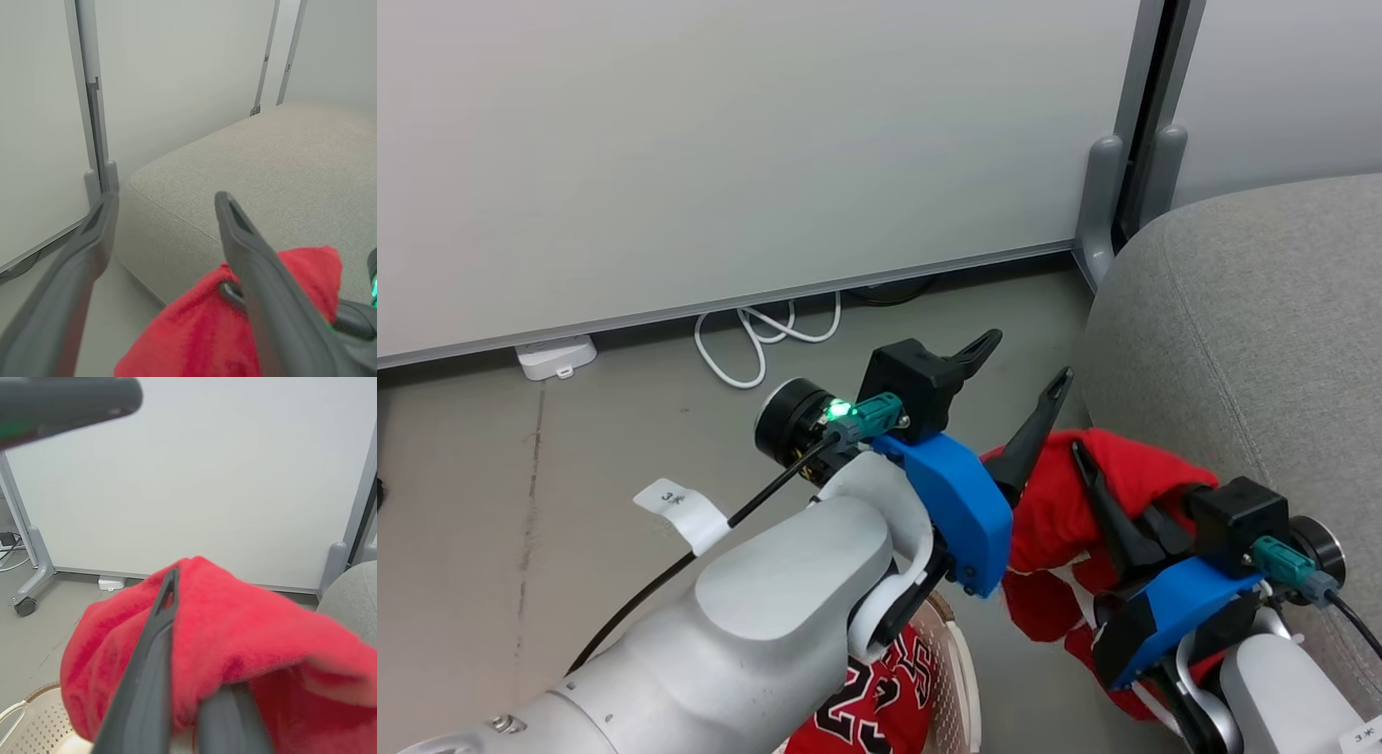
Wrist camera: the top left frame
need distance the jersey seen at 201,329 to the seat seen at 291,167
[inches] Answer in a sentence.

The direct distance between the jersey seen at 201,329 and the seat seen at 291,167 works out to 20 inches.

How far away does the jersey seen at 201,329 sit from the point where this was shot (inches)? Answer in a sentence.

The picture puts the jersey seen at 201,329 at a depth of 5 inches.

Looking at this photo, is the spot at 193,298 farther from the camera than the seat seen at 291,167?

No.

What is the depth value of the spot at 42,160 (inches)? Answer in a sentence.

The z-distance from the camera to the spot at 42,160 is 25 inches.

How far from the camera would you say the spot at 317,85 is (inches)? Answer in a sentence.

The range from the camera to the spot at 317,85 is 52 inches.

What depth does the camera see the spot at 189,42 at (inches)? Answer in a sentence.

From the lens, the spot at 189,42 is about 35 inches away.

